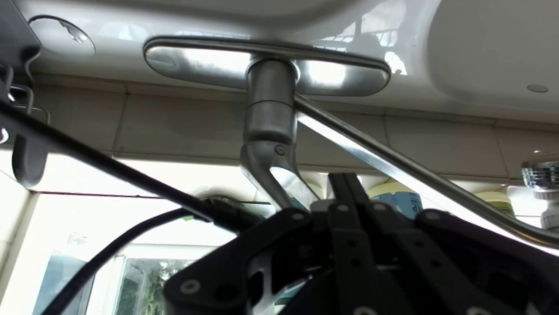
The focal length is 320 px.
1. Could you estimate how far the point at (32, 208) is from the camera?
Approximately 39.0 centimetres
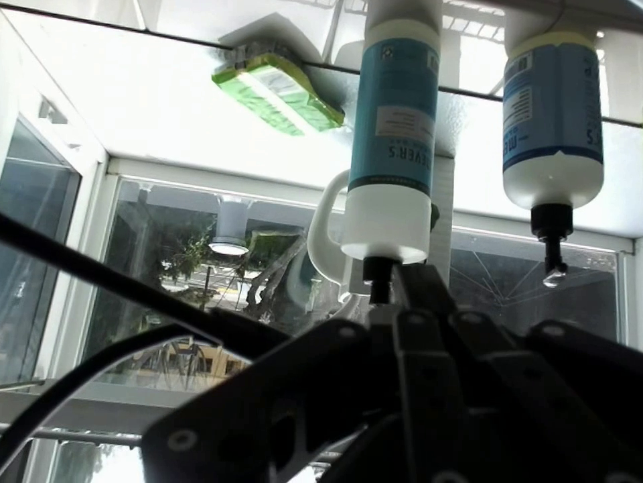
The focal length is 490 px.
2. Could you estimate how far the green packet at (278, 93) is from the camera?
Approximately 43.1 centimetres
